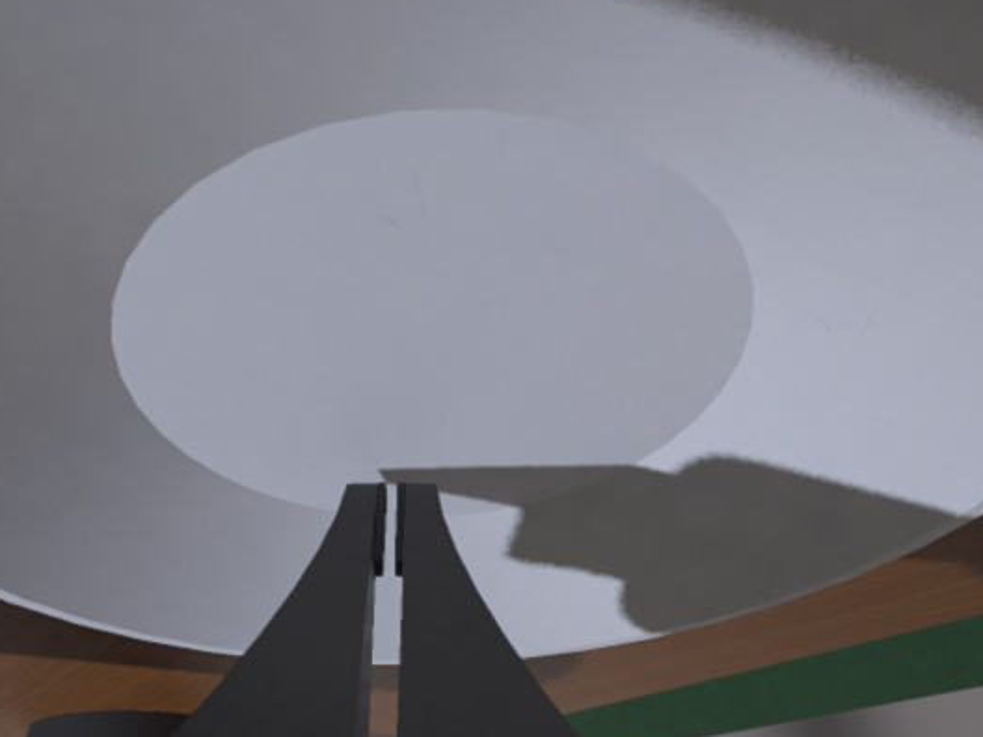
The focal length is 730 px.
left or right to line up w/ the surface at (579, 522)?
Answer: right
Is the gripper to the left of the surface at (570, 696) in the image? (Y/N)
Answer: Y
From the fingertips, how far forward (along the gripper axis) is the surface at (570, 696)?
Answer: 54 mm
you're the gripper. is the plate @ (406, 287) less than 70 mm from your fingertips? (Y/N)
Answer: Y
